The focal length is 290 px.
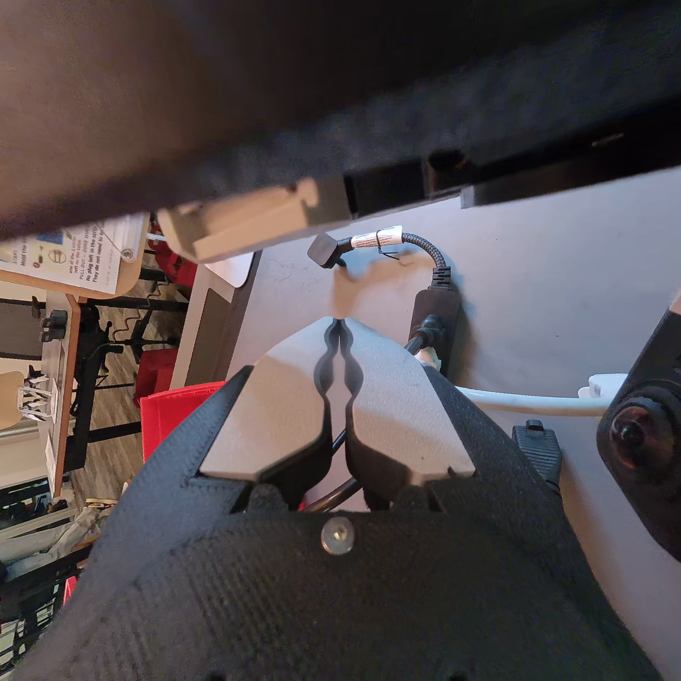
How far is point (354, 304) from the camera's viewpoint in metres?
0.35

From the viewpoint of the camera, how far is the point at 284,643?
3.9 cm

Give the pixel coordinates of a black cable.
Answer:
(331, 493)

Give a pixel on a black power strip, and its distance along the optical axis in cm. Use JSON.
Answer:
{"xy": [435, 317], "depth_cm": 24.4}

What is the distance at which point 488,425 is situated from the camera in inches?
2.97

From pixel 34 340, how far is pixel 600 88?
3.04 m

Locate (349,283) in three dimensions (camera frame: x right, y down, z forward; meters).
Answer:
(0.011, -0.070, 0.351)

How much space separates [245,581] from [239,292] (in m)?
0.50

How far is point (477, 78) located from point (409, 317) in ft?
0.91

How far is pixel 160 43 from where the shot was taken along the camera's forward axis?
27 mm

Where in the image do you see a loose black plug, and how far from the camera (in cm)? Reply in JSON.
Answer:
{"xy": [536, 447], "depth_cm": 20.6}

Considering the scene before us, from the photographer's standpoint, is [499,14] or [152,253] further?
[152,253]

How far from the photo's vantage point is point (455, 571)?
4.6cm

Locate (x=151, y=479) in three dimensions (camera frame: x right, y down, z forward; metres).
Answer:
(-0.041, 0.030, 0.062)

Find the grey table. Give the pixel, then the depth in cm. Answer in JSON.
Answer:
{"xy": [552, 280], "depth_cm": 22.7}

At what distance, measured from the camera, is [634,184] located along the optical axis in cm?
19.8

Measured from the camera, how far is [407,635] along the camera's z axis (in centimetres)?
4.0

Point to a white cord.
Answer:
[516, 401]

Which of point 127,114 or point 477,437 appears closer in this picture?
point 127,114

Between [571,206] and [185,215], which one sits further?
[571,206]

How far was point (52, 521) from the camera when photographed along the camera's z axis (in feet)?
13.74

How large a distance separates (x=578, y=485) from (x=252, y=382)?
0.26 m

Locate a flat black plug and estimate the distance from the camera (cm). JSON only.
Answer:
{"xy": [324, 250], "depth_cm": 32.1}
